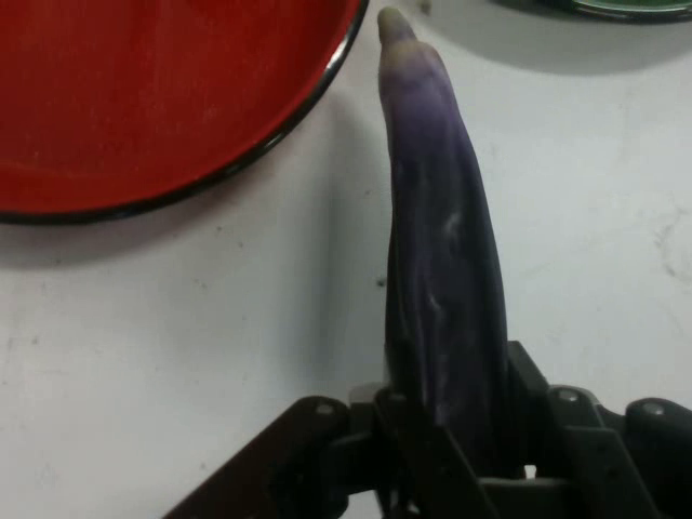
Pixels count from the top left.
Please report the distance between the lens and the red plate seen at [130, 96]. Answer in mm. 276 millimeters
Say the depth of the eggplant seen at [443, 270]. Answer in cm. 16.2 centimeters
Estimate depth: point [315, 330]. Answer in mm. 263 millimeters
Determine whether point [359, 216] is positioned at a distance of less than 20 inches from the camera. Yes
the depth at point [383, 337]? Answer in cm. 26.3 centimeters
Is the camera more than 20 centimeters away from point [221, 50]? Yes
